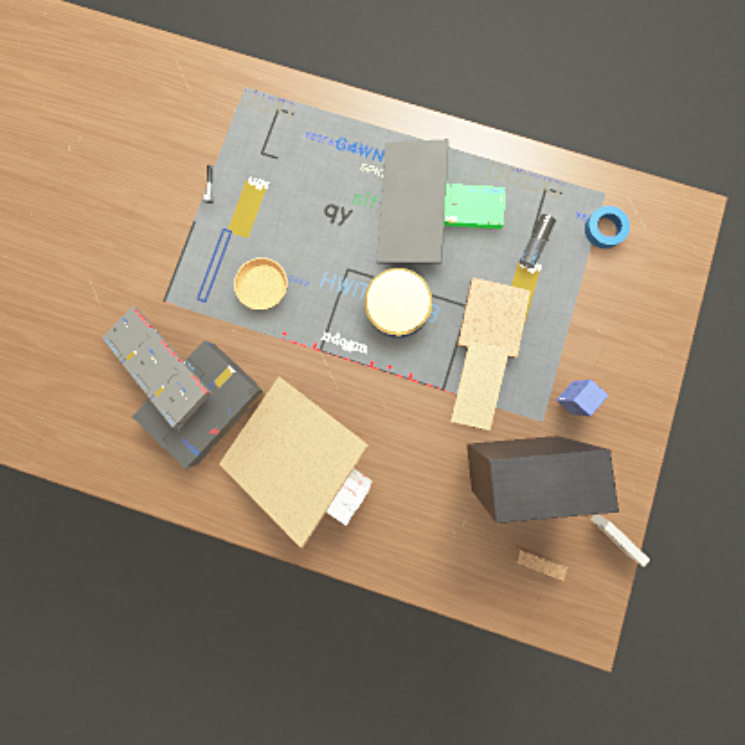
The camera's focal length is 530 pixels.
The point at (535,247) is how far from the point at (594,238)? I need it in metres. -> Roughly 0.079 meters
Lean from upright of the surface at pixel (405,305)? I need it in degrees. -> Roughly 90°
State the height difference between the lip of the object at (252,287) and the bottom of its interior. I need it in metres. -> Roughly 0.012 meters
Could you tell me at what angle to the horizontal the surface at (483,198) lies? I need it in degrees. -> Roughly 0°
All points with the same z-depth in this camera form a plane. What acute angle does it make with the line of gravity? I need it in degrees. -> Roughly 86°
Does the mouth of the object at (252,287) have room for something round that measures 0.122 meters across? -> No
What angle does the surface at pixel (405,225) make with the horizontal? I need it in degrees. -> Roughly 15°
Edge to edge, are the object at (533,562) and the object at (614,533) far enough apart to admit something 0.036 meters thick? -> Yes
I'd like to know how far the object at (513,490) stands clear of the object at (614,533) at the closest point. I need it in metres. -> Roughly 0.054 meters
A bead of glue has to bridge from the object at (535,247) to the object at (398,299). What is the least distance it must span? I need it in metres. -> Roughly 0.124 meters
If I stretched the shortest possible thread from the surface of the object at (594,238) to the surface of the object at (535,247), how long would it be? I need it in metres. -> Roughly 0.041 meters
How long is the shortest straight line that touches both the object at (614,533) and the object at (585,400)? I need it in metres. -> Roughly 0.122 meters
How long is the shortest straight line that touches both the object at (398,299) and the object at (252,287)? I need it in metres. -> Roughly 0.102 meters
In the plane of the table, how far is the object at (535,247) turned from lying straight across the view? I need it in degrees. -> Roughly 64°
